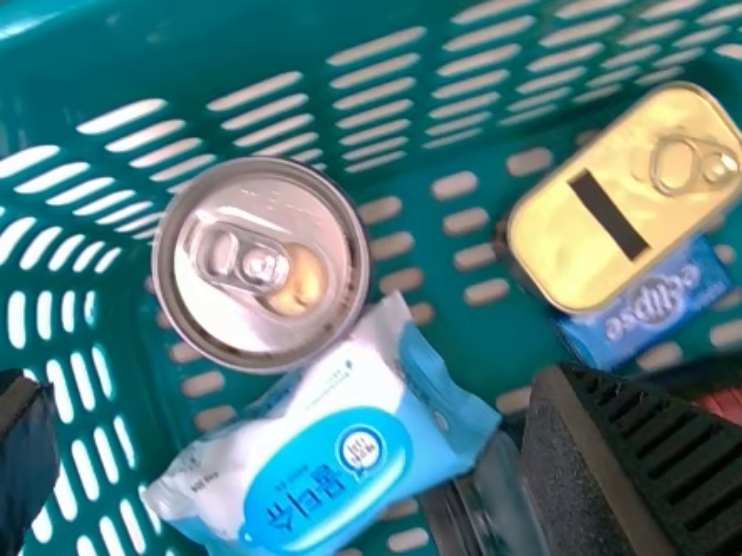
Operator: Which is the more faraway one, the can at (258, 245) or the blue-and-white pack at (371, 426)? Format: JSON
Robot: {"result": "blue-and-white pack"}
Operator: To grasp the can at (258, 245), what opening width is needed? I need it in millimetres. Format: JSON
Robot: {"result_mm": 55}
